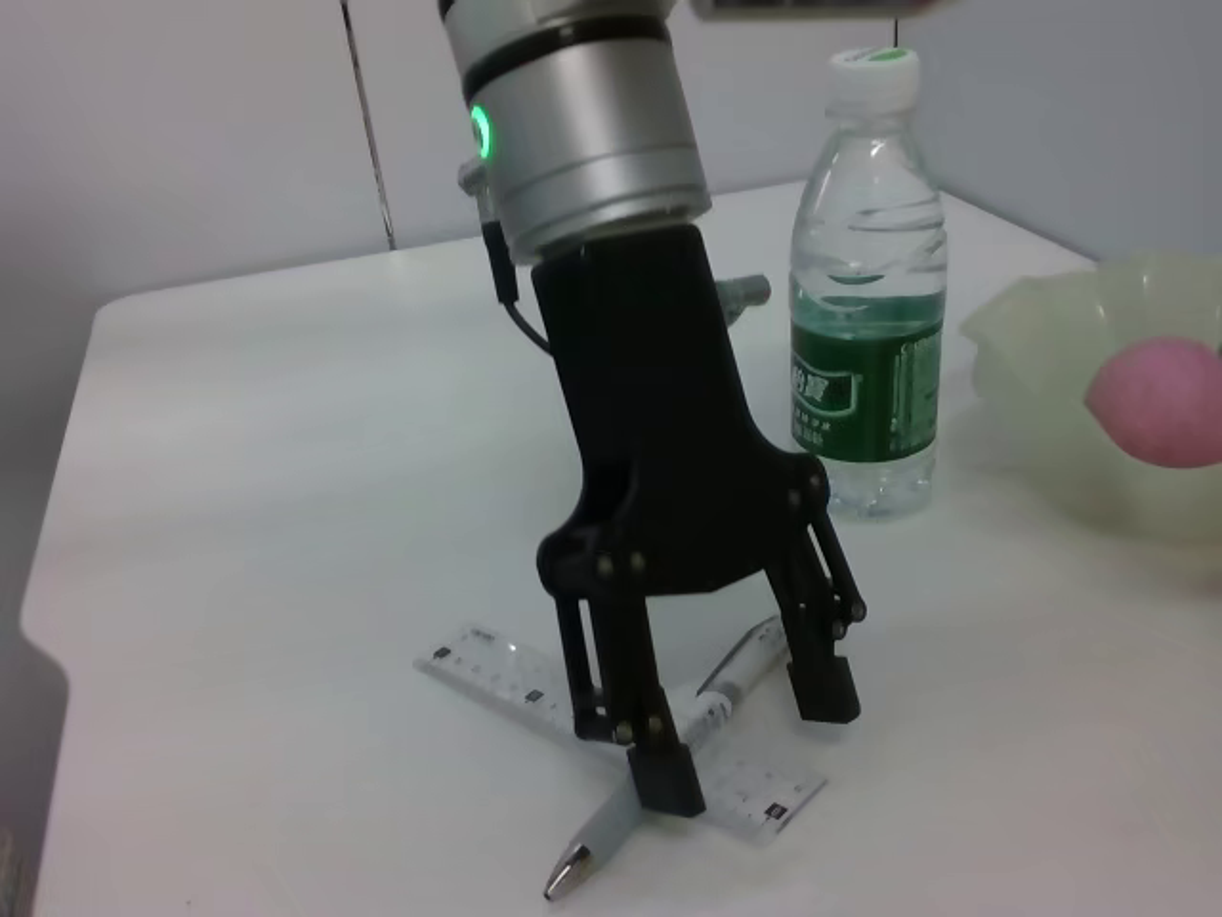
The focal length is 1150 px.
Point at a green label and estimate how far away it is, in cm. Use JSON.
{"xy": [867, 394], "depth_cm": 44.6}
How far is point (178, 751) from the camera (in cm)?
39.0
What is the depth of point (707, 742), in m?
0.37
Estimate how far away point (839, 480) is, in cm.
47.2
